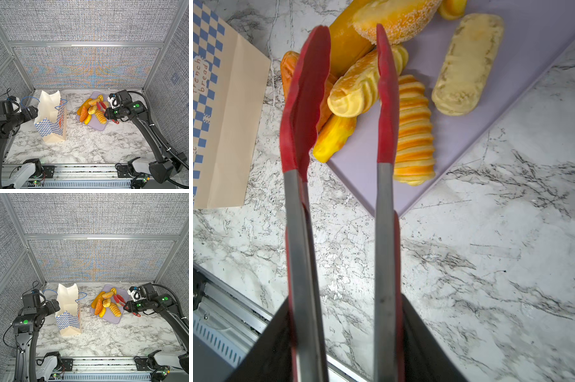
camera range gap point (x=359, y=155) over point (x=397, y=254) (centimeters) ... 26
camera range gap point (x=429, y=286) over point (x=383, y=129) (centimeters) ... 23
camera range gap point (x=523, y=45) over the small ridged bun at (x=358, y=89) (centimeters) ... 7
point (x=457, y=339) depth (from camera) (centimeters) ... 32
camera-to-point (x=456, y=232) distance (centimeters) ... 33
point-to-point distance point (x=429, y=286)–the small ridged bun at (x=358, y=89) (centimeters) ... 27
